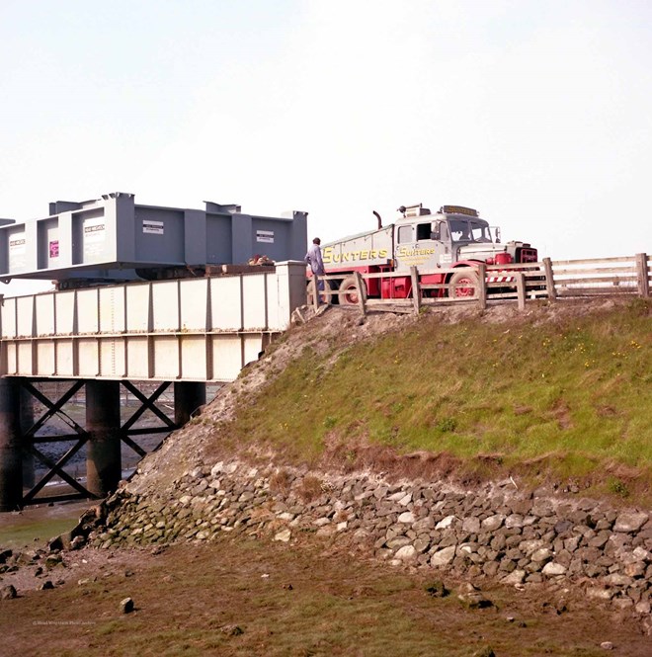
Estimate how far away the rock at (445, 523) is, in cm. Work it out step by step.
Edge pixels: (436, 530), (454, 516)
True size ≈ 39.9 cm
Size in pixels = √((454 − 436)² + (530 − 516)²) = 23 px
Focal length ≈ 870 px
Distance = focal length × true size ÷ size in pixels = 870 × 39.9 ÷ 23 = 1509.3 cm
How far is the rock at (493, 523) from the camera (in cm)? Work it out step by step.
Edge pixels: (481, 525), (506, 517)
True size ≈ 43.1 cm
Size in pixels = √((506 − 481)² + (525 − 517)²) = 26 px
Distance = focal length × true size ÷ size in pixels = 870 × 43.1 ÷ 26 = 1442.2 cm
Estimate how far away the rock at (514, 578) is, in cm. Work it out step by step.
Edge pixels: (503, 583), (523, 569)
True size ≈ 37.4 cm
Size in pixels = √((523 − 503)² + (583 − 569)²) = 24 px
Distance = focal length × true size ÷ size in pixels = 870 × 37.4 ÷ 24 = 1355.8 cm
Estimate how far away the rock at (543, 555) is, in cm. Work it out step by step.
Edge pixels: (530, 558), (552, 551)
True size ≈ 35.9 cm
Size in pixels = √((552 − 530)² + (558 − 551)²) = 23 px
Distance = focal length × true size ÷ size in pixels = 870 × 35.9 ÷ 23 = 1358.0 cm
